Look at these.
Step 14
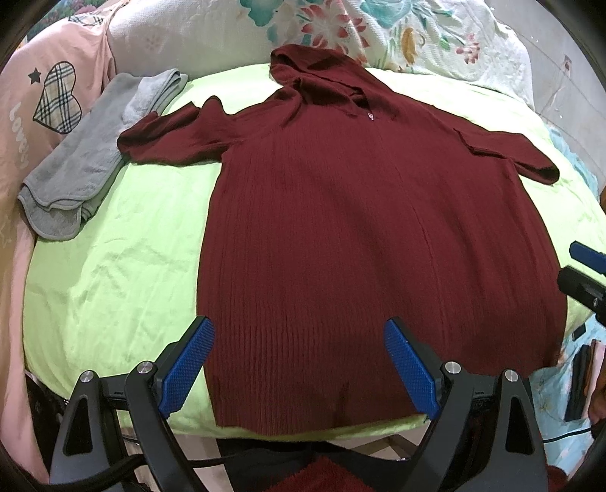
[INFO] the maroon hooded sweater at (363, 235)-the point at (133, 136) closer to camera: The maroon hooded sweater at (363, 235)
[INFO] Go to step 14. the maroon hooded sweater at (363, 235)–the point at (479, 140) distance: 345 millimetres
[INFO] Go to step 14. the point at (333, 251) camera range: 198 millimetres
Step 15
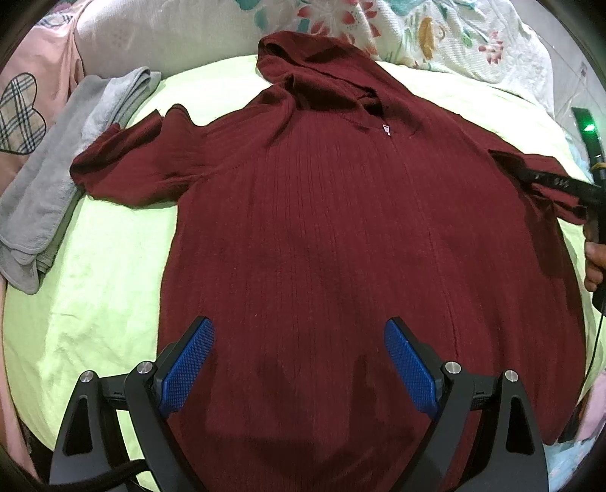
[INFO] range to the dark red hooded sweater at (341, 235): 175 millimetres
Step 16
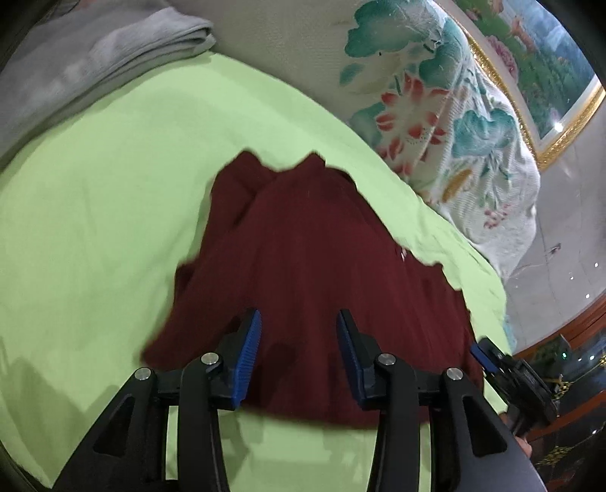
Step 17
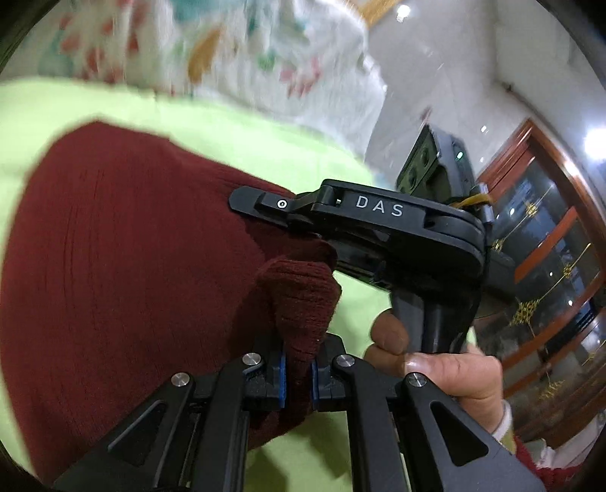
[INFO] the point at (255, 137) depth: 390 millimetres
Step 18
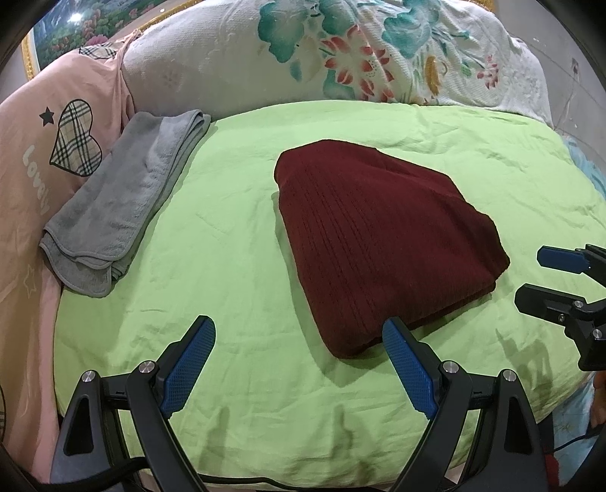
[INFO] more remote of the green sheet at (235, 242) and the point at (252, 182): The point at (252, 182)
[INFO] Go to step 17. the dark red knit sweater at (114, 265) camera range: 114 millimetres
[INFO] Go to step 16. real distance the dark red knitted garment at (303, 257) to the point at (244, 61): 393 millimetres
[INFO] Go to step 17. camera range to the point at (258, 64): 363 millimetres
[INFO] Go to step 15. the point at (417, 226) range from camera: 174 millimetres
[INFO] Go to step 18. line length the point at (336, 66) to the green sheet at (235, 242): 488 millimetres
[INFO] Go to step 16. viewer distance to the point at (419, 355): 209 millimetres
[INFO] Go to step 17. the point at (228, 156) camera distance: 308 millimetres
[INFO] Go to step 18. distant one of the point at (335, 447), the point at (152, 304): The point at (152, 304)
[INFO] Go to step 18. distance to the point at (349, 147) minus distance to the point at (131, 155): -132 millimetres
